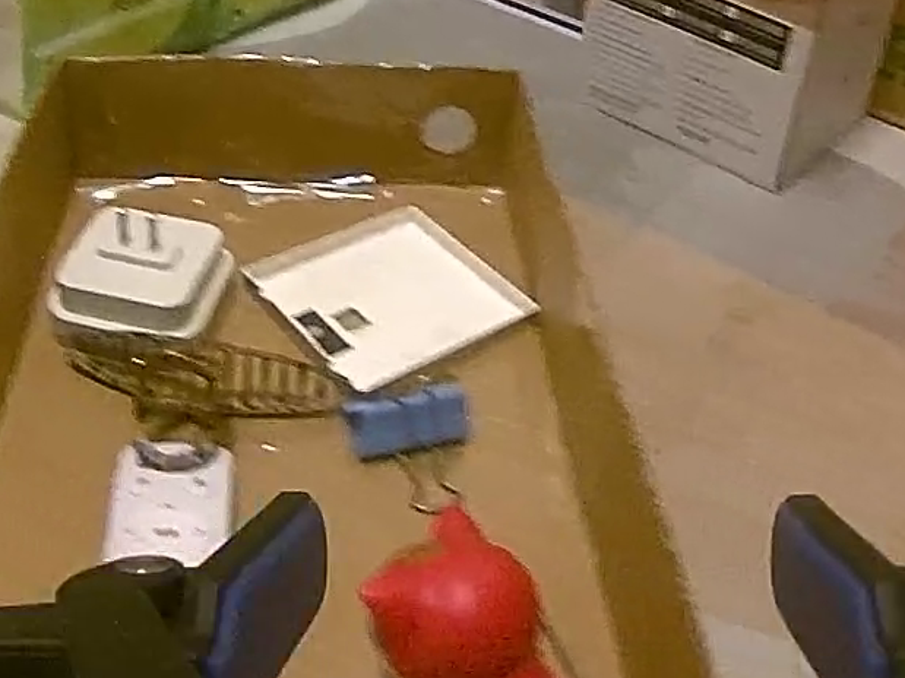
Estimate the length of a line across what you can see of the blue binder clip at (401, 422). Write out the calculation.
Physical span ≈ 4.3 cm
Edge pixels: (346, 431), (467, 413)
Apparent span = √((467 − 346)² + (431 − 413)²) = 122 px
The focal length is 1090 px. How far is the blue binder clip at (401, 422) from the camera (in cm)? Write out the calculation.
Distance from the camera = focal length × physical span ÷ apparent span = 1090 × 4.3 ÷ 122 = 38.4 cm
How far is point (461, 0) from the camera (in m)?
0.697
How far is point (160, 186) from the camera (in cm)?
48.0
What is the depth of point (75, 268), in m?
0.382
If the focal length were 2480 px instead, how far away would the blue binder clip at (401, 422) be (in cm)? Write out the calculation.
Distance from the camera = focal length × physical span ÷ apparent span = 2480 × 4.3 ÷ 122 = 87.4 cm
